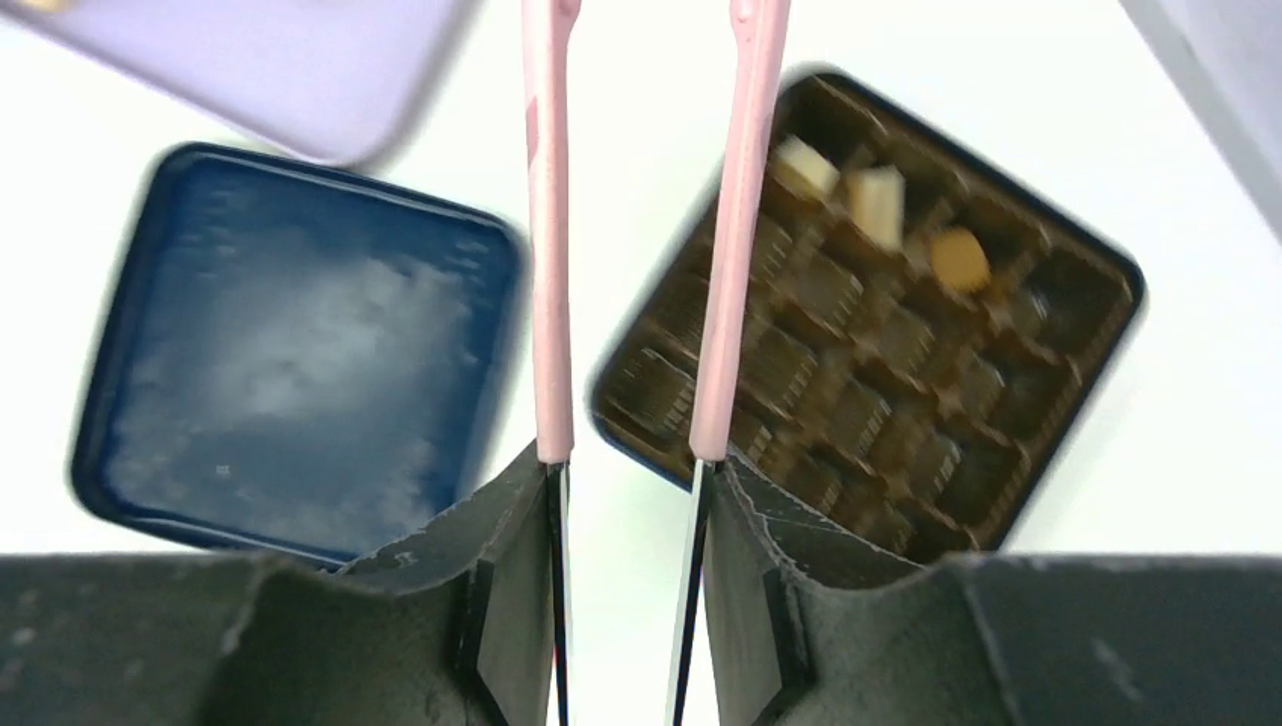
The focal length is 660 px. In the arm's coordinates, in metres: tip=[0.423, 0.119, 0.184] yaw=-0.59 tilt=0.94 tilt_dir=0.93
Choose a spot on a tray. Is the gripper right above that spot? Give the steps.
Tray: pixel (295, 384)
Where the gripper would land: (617, 420)
Error right in the picture ≈ -0.155 m
Error up in the picture ≈ 0.016 m
Picture right, in the arm's axes = (cos(yaw), sin(yaw)) = (cos(-0.59), sin(-0.59)) = (0.831, -0.556)
Picture up, in the arm's axes = (-sin(yaw), cos(yaw)) = (0.556, 0.831)
Move = error right * picture right + error up * picture up = -0.155 * (0.831, -0.556) + 0.016 * (0.556, 0.831) = (-0.120, 0.099) m
Target = tip + move = (0.423, 0.119) + (-0.120, 0.099) = (0.303, 0.218) m
Length of the move = sqrt((-0.120)^2 + 0.099^2) = 0.156 m
Lined up (within 0.02 m)? 0.156 >= 0.02, so no
